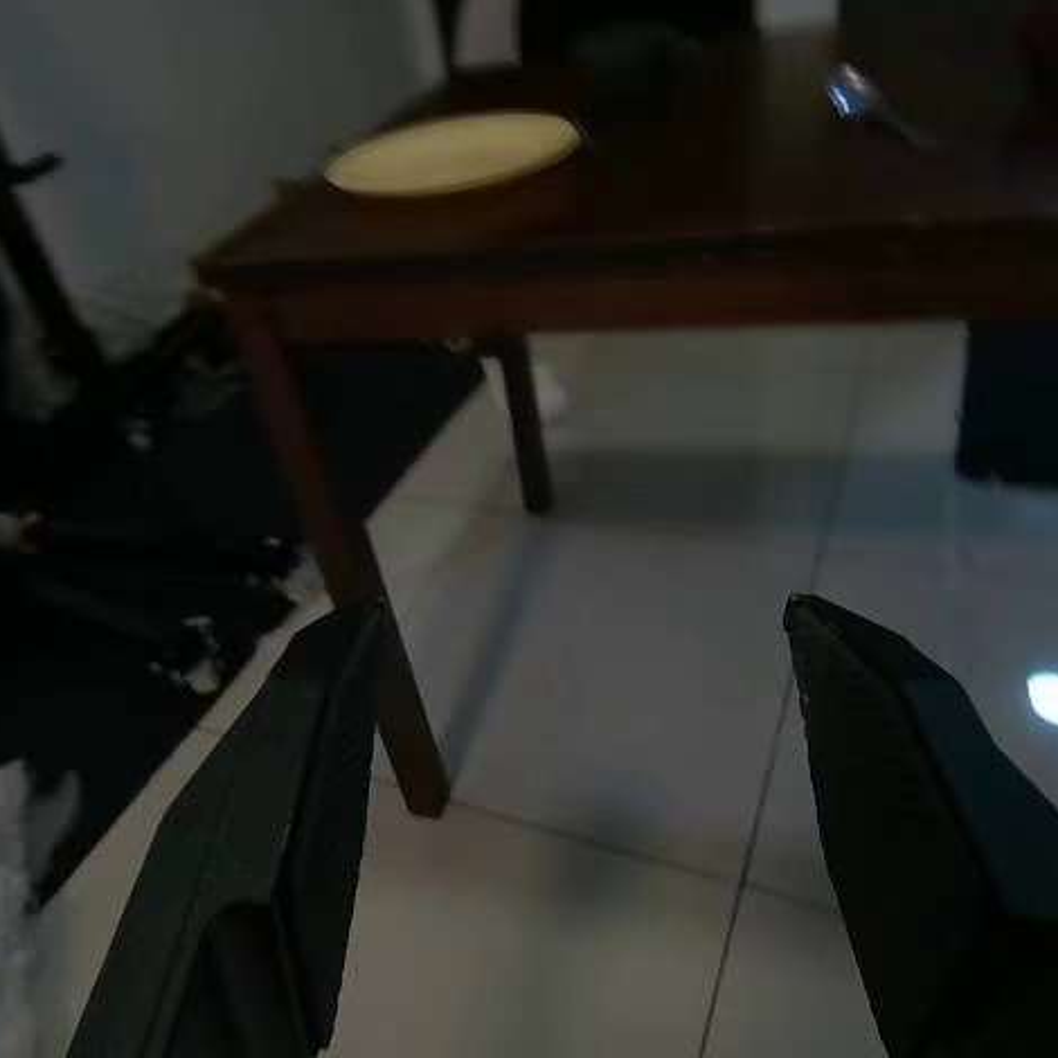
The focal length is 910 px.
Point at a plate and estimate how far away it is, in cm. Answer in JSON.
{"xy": [489, 147], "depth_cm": 77.7}
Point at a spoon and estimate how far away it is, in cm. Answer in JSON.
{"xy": [854, 95], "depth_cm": 68.0}
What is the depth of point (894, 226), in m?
0.486
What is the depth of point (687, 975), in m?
0.813
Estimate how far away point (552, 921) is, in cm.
87.5
